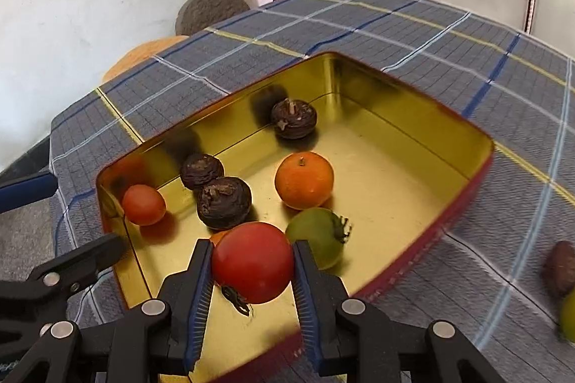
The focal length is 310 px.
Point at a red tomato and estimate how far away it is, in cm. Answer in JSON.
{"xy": [252, 262], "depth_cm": 10.2}
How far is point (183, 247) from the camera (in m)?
0.215
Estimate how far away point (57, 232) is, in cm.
26.0
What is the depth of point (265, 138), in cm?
27.4
